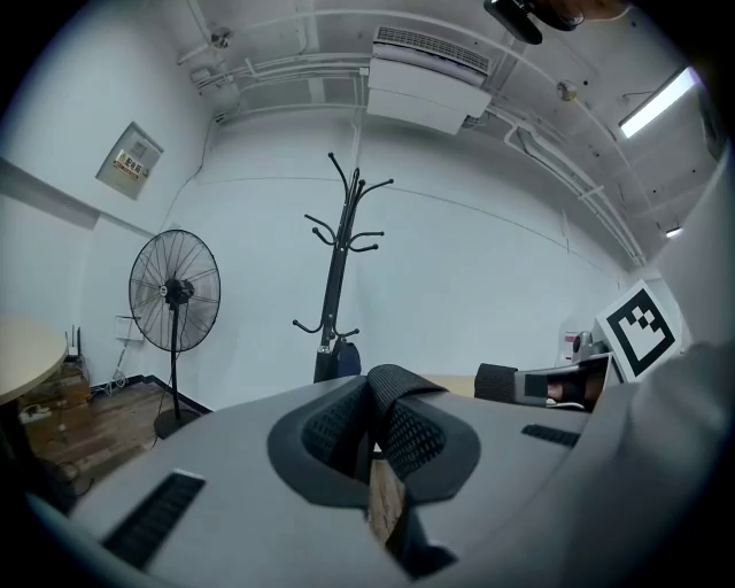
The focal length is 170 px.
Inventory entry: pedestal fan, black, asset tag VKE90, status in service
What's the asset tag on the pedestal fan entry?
The pedestal fan's asset tag is VKE90.
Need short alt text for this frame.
Fisheye gripper view of a white-walled room
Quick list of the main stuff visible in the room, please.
Fan, coat rack, AC unit, round-edged table, ceiling light, black-and-white marker
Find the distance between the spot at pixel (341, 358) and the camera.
about 61.6 cm
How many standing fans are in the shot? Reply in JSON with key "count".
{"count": 1}
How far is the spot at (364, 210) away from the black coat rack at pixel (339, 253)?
about 83.5 cm
